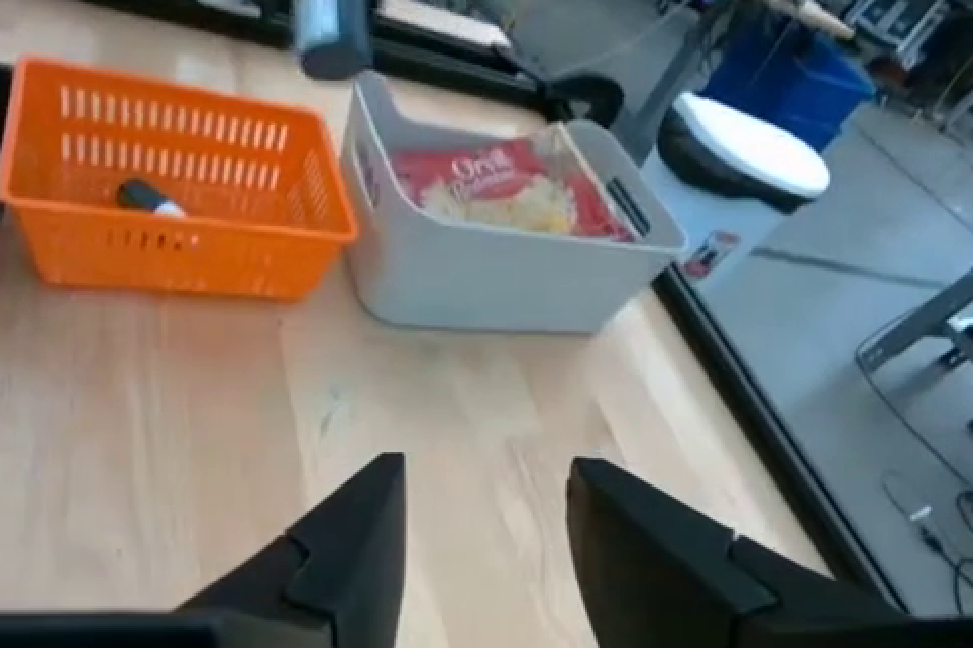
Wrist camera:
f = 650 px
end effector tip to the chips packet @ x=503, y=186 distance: 0.319 m
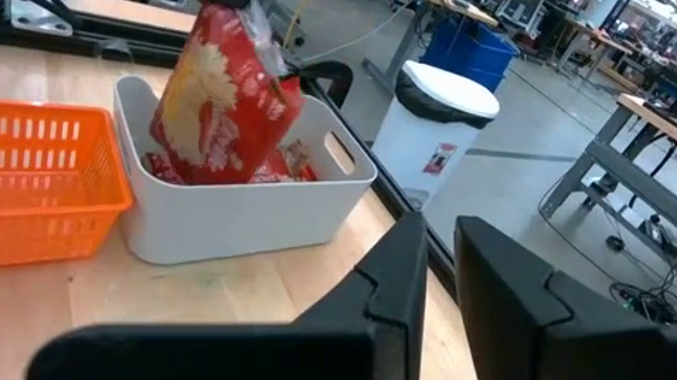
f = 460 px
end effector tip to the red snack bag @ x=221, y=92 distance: 0.245 m
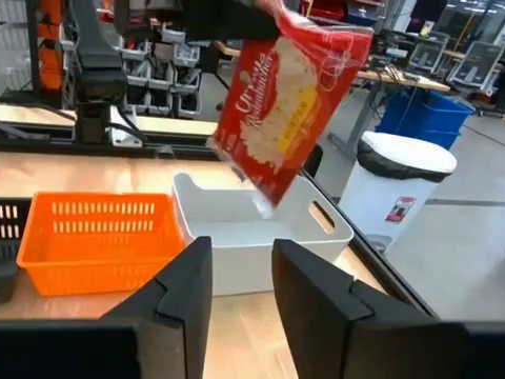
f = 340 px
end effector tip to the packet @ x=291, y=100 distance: 0.174 m
